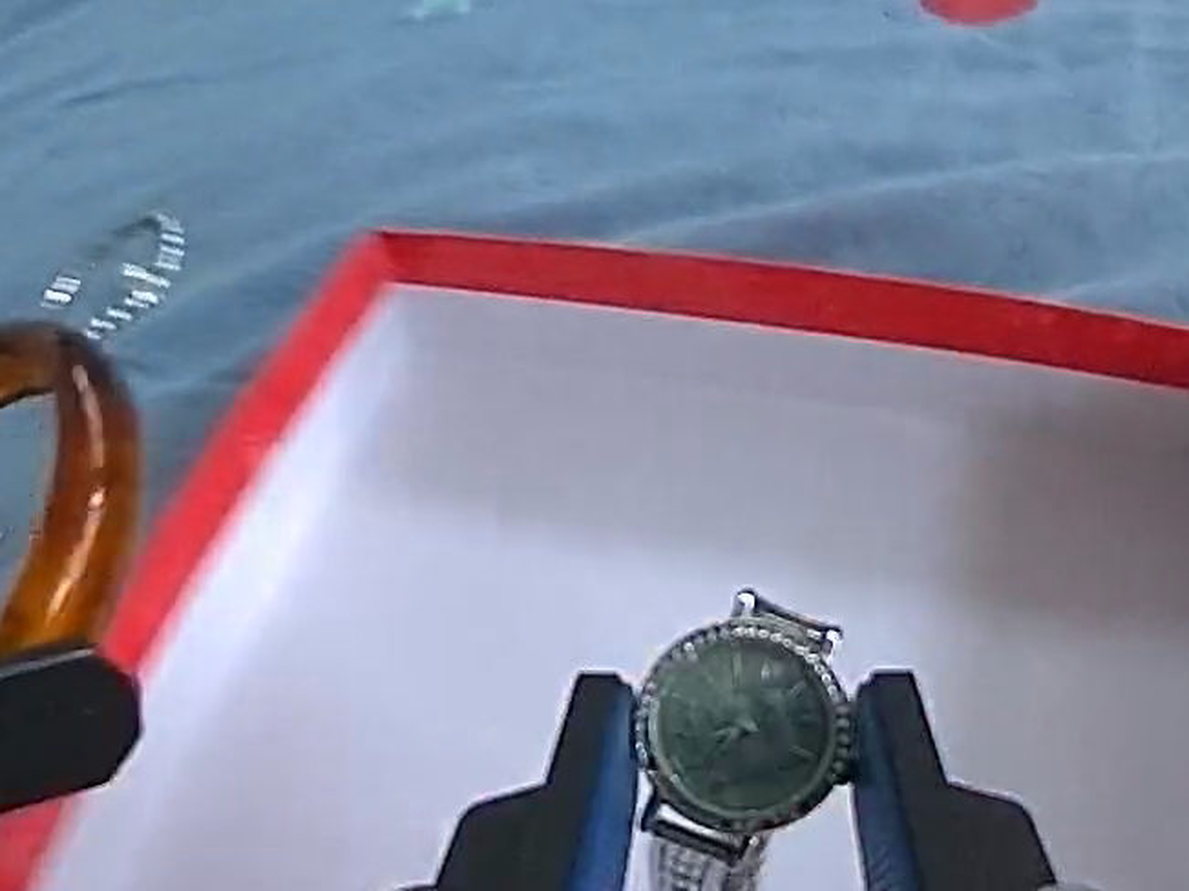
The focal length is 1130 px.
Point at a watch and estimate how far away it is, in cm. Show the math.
Position in the image: (744, 736)
Edges: (639, 688), (805, 817)
Apparent size = sqrt((805 - 639)^2 + (817 - 688)^2) = 210 px
Physical size: about 2.3 cm
Depth = focal length * physical size / apparent size = 1130 * 2.3 / 210 = 12.4 cm
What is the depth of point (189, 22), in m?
0.446
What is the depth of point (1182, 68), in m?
0.335
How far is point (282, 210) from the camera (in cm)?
33.2
